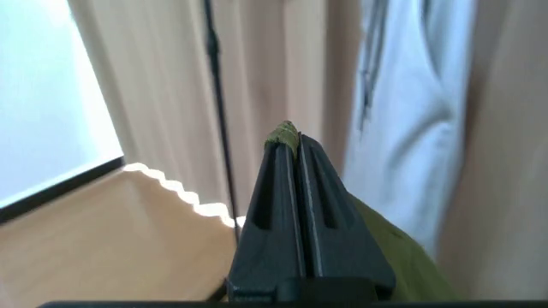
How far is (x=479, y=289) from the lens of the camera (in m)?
0.705

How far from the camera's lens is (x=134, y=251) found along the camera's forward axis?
1134 millimetres

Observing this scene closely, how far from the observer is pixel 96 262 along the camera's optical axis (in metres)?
1.112

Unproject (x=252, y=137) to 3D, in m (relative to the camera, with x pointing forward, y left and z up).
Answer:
(0.967, 0.066, 0.063)

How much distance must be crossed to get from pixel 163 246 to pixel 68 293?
0.355 meters

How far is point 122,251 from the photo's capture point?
1140mm

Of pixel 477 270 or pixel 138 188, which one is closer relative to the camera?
pixel 477 270

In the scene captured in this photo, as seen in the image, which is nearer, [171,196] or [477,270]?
[477,270]

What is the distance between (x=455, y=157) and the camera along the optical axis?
407 millimetres

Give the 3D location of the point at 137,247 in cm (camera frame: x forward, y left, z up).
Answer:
(115.4, 56.3, -38.9)

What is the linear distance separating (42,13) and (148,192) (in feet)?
3.075

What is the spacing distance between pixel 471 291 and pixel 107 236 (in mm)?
1365

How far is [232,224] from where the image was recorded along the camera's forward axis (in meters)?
1.197

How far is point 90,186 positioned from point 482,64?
1.818 m

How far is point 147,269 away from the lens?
1.056m

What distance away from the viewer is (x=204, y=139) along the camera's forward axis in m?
1.058

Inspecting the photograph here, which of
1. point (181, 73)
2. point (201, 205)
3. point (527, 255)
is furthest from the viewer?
point (201, 205)

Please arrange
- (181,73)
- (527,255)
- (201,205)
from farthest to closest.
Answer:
(201,205), (181,73), (527,255)

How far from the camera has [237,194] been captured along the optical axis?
1.123 meters

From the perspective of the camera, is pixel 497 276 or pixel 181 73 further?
pixel 181 73

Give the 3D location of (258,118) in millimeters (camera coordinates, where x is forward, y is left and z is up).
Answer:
(897, 42, 119)

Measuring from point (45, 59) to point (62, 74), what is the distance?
0.286ft

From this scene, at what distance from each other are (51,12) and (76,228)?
0.995m
